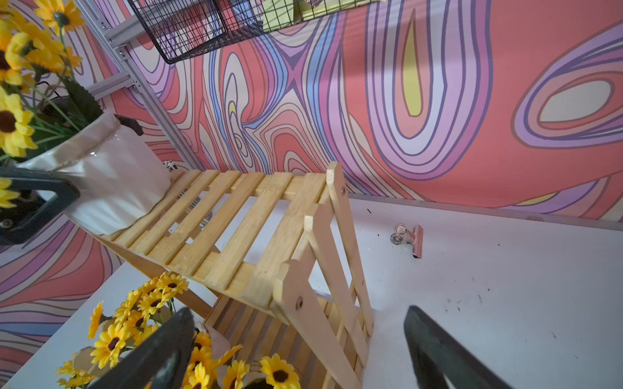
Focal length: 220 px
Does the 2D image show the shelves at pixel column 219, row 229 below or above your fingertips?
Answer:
Above.
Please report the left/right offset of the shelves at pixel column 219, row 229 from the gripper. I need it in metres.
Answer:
Left by 0.065 m.
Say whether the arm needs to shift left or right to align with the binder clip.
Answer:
Right.
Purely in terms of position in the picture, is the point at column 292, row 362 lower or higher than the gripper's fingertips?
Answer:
Lower.
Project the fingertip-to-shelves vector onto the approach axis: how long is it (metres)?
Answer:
0.078 m.
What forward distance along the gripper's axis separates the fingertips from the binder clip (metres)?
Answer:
0.276 m.
